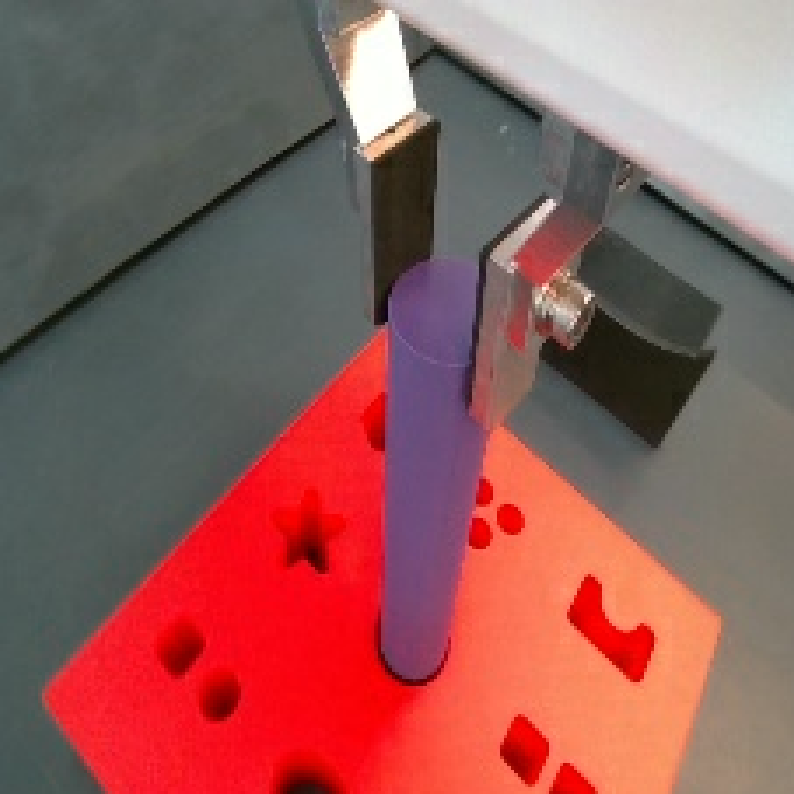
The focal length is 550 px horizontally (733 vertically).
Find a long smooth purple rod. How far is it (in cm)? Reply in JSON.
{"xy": [435, 445], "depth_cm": 15.6}
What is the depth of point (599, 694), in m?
0.257
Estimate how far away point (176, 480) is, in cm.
33.2
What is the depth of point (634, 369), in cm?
37.6
